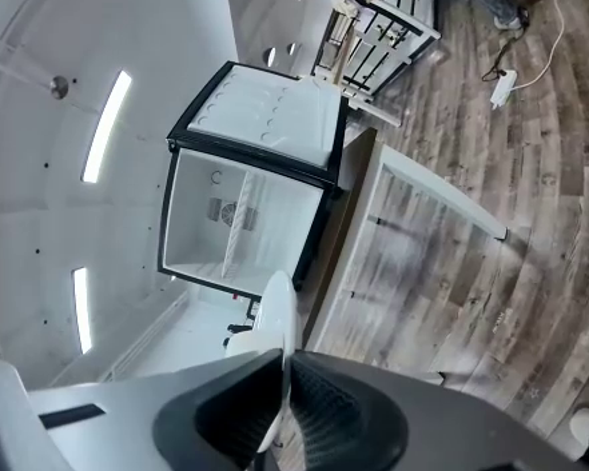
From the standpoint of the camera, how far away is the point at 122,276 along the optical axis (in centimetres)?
350.7

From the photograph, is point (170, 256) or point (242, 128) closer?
point (242, 128)

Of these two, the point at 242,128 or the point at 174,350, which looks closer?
the point at 242,128

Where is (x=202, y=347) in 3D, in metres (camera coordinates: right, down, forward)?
(-2.322, 2.781, 4.333)

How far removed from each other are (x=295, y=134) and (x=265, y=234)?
0.41m

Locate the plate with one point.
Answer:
(278, 303)

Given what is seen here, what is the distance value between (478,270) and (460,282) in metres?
0.11

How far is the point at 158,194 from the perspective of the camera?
3809mm

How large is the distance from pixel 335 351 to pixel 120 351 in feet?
14.72

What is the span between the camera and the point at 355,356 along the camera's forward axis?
1382 mm

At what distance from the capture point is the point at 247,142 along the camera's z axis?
49.4 cm

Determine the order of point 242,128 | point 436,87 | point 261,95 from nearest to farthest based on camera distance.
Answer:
1. point 242,128
2. point 261,95
3. point 436,87

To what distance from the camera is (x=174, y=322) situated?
454.3 cm

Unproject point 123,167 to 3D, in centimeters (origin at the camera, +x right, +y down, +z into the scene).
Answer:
(-282.8, -119.6, 271.3)

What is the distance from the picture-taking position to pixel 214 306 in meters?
4.96

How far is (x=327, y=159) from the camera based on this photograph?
20.72 inches

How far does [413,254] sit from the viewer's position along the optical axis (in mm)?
1215

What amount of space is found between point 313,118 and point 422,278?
3.454 feet
